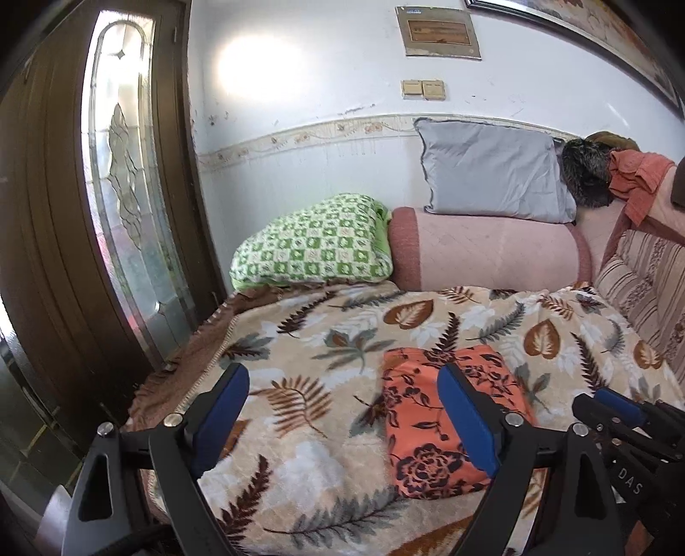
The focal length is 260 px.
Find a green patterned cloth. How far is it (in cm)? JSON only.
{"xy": [338, 238], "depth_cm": 76.6}
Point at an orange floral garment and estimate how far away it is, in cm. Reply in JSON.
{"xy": [431, 464], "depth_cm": 25.8}
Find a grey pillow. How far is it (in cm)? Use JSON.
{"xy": [479, 168], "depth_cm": 75.8}
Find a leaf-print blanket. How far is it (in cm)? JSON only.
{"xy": [300, 481], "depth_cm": 29.2}
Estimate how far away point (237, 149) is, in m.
1.024
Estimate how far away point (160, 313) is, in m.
0.875
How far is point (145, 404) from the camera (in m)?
0.398
